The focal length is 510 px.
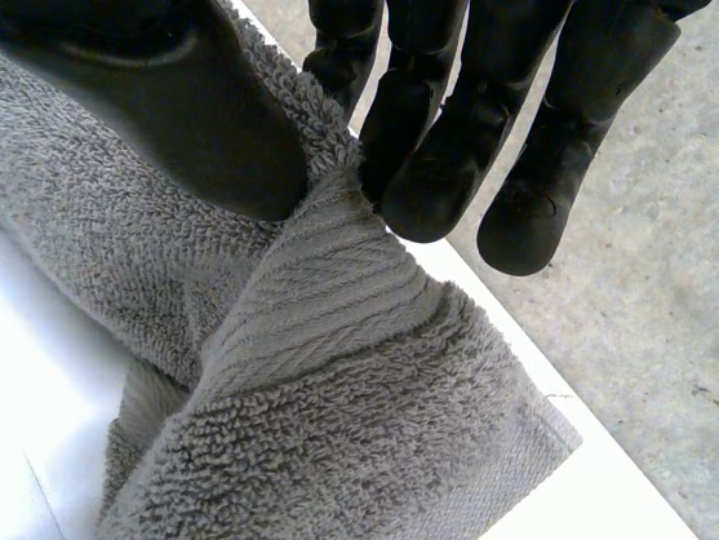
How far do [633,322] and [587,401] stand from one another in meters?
0.11

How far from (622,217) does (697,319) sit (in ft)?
0.43

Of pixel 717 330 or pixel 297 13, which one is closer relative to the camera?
pixel 717 330

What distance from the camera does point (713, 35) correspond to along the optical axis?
500mm

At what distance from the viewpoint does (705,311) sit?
52.4 cm

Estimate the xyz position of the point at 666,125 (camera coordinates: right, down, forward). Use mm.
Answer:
(319, -149, 528)

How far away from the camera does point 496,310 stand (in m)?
0.62

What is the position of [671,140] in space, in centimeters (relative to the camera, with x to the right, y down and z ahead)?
(32.3, -13.4, 52.7)

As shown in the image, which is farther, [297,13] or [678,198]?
[297,13]

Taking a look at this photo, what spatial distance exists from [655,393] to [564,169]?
0.55m

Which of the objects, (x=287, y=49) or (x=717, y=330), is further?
(x=287, y=49)

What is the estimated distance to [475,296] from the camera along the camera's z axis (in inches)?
23.92

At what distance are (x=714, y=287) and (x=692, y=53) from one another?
0.24m

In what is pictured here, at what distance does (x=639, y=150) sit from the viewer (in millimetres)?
543

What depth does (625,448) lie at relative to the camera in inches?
22.69

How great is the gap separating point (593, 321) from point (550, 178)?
0.53 metres

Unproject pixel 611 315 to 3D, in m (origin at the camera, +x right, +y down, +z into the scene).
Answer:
(0.284, 0.052, 0.573)

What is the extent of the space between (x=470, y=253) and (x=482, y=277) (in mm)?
33

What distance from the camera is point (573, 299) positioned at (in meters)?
0.59

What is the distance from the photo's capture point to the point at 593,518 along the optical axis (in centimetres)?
43.4

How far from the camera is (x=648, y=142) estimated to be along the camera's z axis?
53.8 cm
